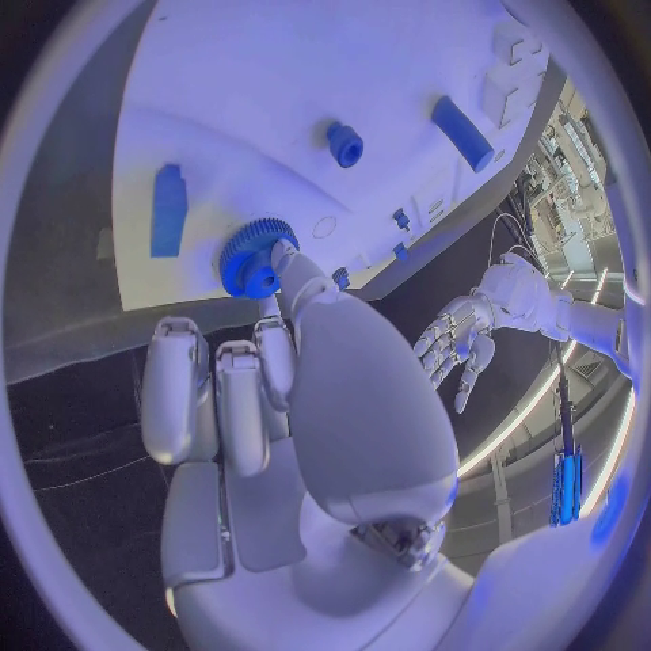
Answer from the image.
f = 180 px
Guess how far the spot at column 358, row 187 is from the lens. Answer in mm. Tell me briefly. Maybe 111 millimeters.
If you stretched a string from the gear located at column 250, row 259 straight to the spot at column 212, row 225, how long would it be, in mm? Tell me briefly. Looks like 34 millimeters.
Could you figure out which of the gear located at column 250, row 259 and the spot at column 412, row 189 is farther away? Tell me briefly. The spot at column 412, row 189 is the more distant one.
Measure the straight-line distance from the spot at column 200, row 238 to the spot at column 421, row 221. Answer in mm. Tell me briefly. They're about 274 millimeters apart.
